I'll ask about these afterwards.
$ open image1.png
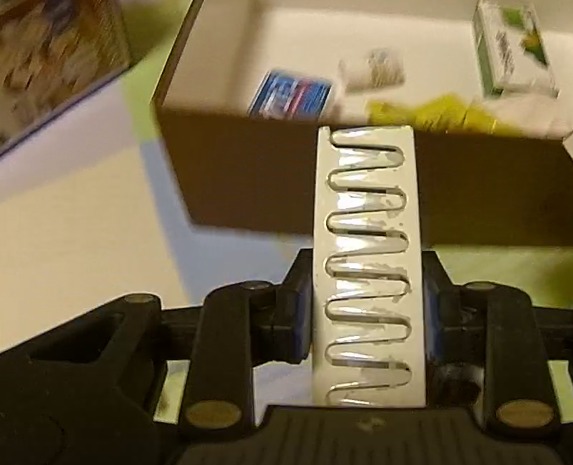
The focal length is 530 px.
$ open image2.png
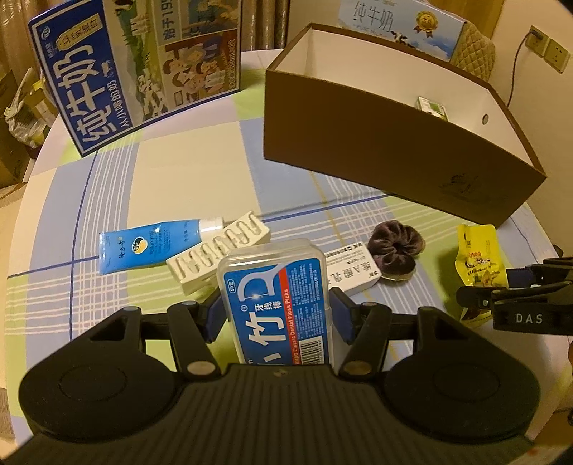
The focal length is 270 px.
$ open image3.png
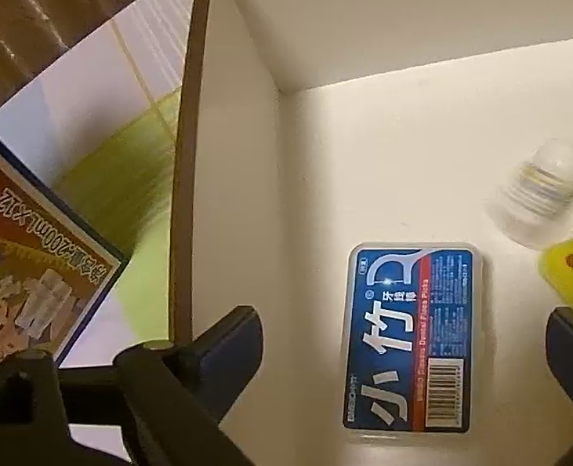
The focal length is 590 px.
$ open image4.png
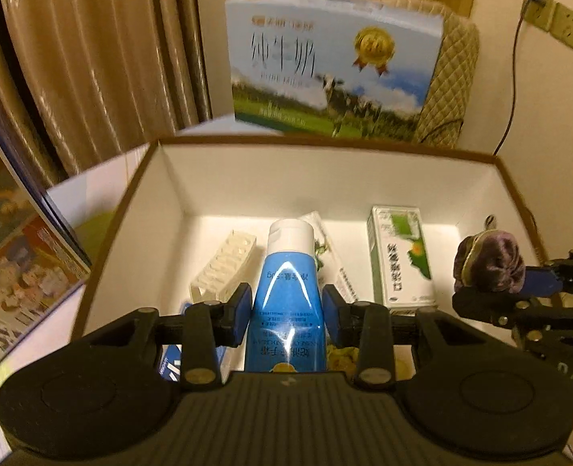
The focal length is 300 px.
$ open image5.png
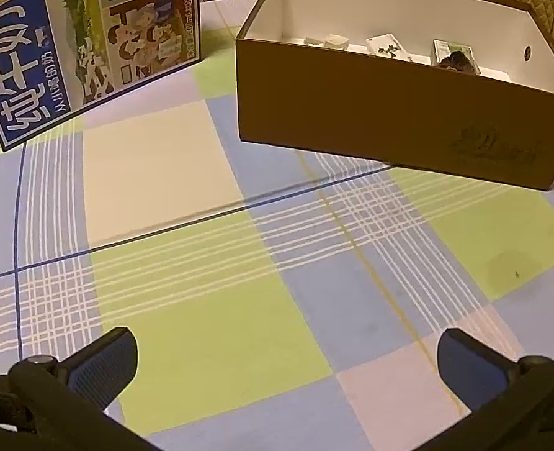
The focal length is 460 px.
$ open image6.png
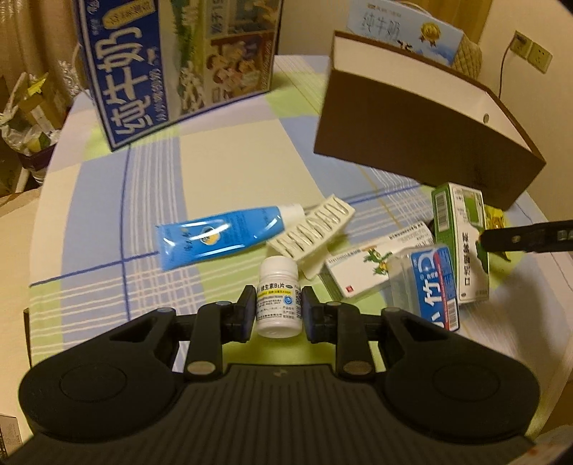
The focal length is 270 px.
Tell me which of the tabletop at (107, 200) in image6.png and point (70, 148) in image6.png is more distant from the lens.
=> Point (70, 148) in image6.png is more distant.
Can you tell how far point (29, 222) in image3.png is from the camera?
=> Its depth is about 248 mm.
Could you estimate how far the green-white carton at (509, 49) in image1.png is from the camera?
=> It's roughly 398 mm from the lens.
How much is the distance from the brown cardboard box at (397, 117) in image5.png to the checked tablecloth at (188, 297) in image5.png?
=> It's about 250 mm.
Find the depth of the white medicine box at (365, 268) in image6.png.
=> Close to 218 mm.
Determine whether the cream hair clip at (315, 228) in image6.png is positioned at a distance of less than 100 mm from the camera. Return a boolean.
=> false
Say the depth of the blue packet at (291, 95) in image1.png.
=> Approximately 376 mm.
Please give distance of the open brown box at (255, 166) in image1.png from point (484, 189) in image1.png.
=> Just about 129 mm.
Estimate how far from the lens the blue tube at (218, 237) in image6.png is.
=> About 243 mm from the camera.
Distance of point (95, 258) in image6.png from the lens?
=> About 219 mm from the camera.
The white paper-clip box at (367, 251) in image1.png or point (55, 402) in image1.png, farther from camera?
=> The white paper-clip box at (367, 251) in image1.png is more distant.
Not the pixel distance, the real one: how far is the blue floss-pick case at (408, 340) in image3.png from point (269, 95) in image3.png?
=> About 153 mm.
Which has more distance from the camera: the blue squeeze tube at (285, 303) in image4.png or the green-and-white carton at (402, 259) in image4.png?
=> That's the green-and-white carton.
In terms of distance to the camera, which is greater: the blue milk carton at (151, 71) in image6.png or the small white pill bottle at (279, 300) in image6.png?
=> That would be the blue milk carton.
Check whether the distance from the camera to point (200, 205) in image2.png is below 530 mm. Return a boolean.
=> true
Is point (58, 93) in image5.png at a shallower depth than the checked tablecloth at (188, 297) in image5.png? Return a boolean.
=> false
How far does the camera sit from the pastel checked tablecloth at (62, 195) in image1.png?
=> It's roughly 378 mm from the lens.
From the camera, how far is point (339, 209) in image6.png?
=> 232 mm, roughly.
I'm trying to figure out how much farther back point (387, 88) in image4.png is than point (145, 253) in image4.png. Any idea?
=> It's 64 mm farther away.
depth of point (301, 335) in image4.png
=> It's about 133 mm away.
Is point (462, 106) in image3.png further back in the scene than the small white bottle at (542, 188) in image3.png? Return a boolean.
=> true
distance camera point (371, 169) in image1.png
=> 140 mm.
